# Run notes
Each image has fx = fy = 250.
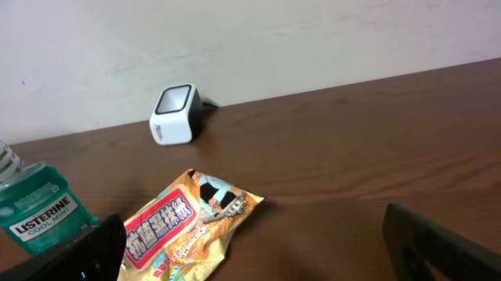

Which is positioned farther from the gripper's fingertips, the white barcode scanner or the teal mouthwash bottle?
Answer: The white barcode scanner
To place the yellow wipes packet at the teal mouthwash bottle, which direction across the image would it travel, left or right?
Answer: Left
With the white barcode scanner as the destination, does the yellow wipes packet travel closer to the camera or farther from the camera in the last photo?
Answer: Farther
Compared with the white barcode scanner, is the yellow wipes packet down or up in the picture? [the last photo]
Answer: Down
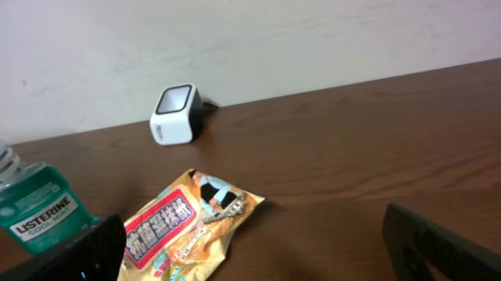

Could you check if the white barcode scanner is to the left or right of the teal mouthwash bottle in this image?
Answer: Right
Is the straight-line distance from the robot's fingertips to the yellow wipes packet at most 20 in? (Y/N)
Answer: Y
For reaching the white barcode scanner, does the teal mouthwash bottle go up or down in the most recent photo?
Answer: Up
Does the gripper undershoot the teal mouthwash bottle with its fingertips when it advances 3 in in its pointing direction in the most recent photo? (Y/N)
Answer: Y
